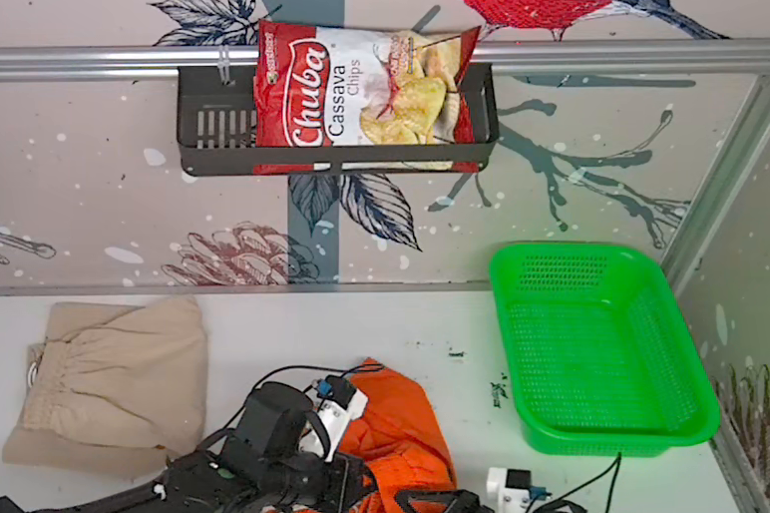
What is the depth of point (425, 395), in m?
1.08
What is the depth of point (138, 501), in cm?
56.1
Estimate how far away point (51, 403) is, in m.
1.04
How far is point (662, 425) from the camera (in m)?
1.03
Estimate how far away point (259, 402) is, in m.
0.69
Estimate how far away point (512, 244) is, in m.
1.21
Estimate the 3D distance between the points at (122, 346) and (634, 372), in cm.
79.2
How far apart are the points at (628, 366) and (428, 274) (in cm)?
34.9
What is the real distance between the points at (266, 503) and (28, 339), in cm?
65.2
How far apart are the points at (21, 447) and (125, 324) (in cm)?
24.3
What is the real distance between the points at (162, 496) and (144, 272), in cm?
72.4
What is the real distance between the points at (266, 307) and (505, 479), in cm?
60.8
